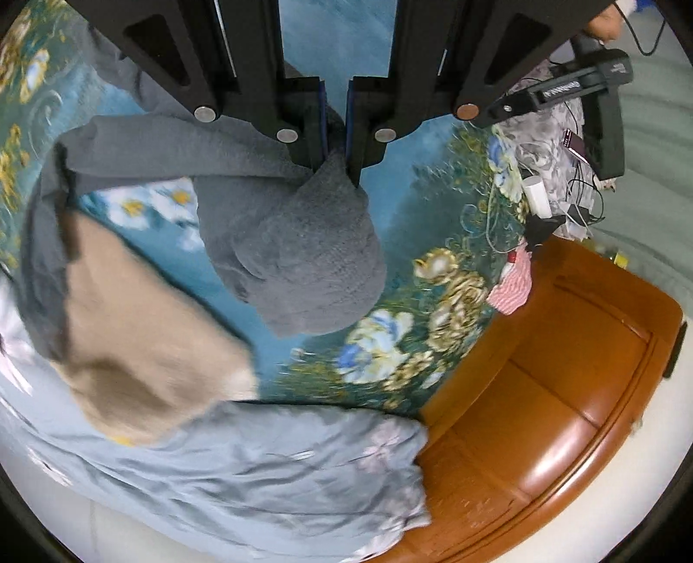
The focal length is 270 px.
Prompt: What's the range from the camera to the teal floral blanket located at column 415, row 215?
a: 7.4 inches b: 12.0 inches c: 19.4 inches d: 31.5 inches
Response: c: 19.4 inches

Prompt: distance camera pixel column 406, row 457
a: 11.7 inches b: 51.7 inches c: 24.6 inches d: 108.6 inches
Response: c: 24.6 inches

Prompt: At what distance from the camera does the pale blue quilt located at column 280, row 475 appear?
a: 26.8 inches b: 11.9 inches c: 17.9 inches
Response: c: 17.9 inches

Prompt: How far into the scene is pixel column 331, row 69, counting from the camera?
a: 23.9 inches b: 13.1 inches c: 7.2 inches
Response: b: 13.1 inches

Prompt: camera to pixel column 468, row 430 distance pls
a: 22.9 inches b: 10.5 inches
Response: a: 22.9 inches

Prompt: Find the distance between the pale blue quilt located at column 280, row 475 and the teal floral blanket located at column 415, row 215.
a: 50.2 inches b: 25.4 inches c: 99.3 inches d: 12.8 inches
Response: b: 25.4 inches

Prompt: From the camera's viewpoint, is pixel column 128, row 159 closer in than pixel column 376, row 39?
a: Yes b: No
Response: a: Yes

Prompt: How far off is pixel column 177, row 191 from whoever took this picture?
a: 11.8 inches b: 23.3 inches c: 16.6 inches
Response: a: 11.8 inches

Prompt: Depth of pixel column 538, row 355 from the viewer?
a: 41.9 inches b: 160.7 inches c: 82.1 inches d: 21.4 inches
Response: d: 21.4 inches

